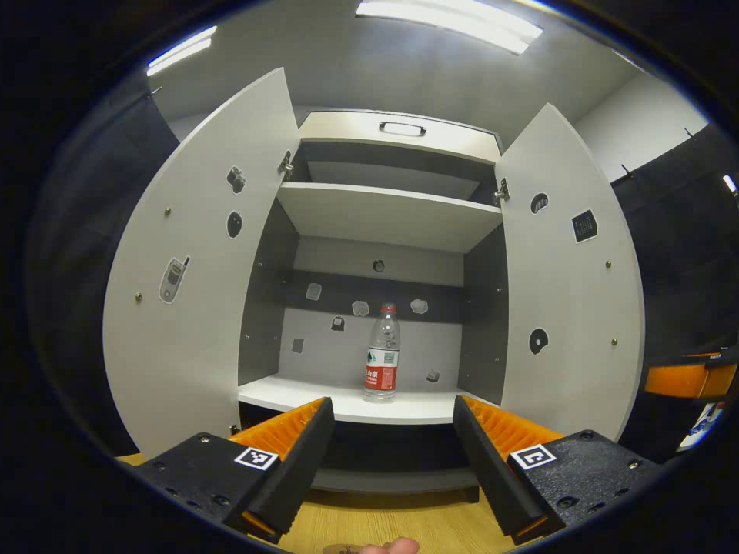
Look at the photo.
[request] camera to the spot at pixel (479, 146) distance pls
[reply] 0.468 m.
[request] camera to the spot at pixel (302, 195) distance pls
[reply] 0.454 m.
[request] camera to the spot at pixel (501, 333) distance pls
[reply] 0.409 m.
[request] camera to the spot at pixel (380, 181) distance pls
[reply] 0.618 m.
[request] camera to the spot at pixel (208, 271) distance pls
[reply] 0.261 m.
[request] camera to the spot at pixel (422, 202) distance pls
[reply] 0.438 m.
